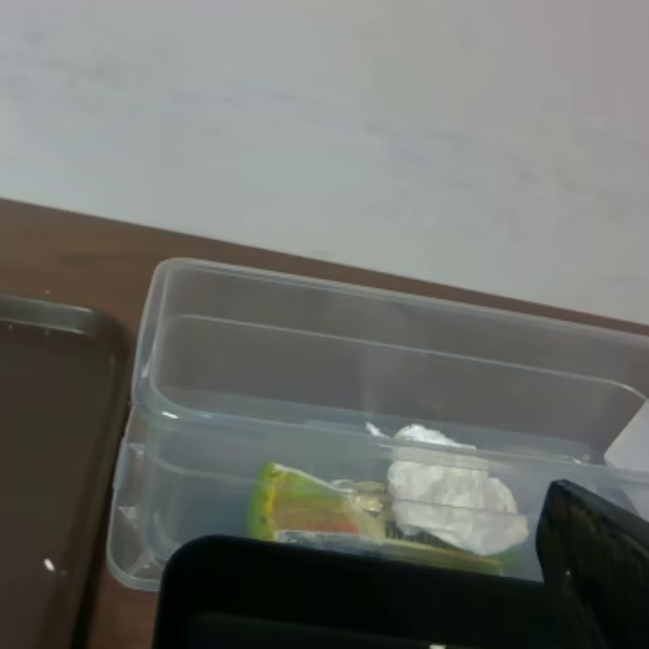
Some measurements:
the black tray @ <352, 586> above/below tool axis (wrist cam):
Down by 13.1 cm.
gripper advance needed to reach the black tray @ <352, 586>:
10.5 cm.
the tub @ <206, 361> forward separation from the fingertips along the approach axis:
23.3 cm.
sideways offset of the black tray @ <352, 586> from fingertips:
Right by 4.7 cm.
